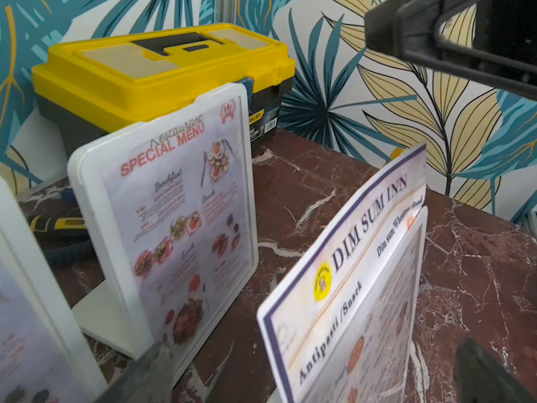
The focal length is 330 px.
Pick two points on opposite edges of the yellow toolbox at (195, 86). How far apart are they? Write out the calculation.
True size: about 36.9 cm
Edges: (36, 94), (292, 82)
Size in the image = sqrt((292 - 36)^2 + (94 - 82)^2) = 256 px
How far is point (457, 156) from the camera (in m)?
0.68
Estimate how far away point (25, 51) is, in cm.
41.4
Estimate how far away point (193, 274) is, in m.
0.29
